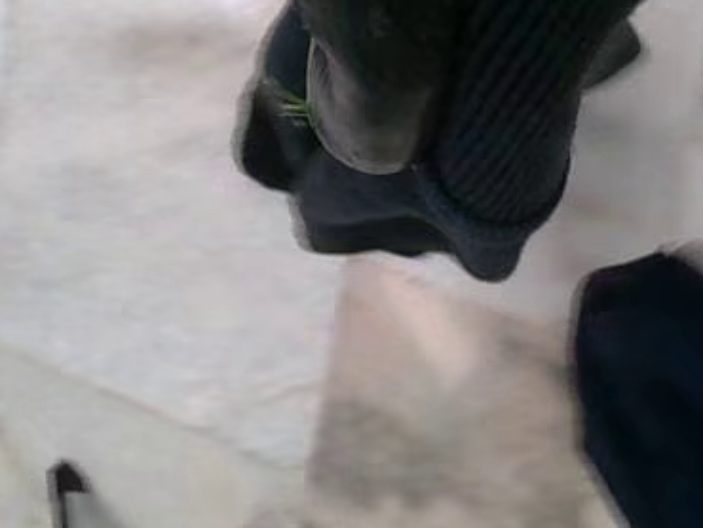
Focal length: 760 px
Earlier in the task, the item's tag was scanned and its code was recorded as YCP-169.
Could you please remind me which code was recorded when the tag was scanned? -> It was YCP-169.
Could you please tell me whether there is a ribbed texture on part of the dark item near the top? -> Yes, there is.
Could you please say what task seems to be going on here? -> The gripper seems to be handling a dark, ribbed fabric item above a pale surface.
How far is the spot at pixel [557, 19] away from the spot at [301, 278]? I need it in centimetres. -> around 60.1 cm
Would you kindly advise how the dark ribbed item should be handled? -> Please hold it gently and move it slowly so the fabric doesn't snag or stretch.
What is the distance between the camera and the spot at [348, 496]? I need it in centimetres. -> around 70.5 cm
Does the spot at [660, 168] appear closer to the camera than the spot at pixel [557, 19] in this picture? -> no
If I'm looking through this camera, how far away is the spot at [151, 489]? I need it in centimetres. -> around 70.9 cm
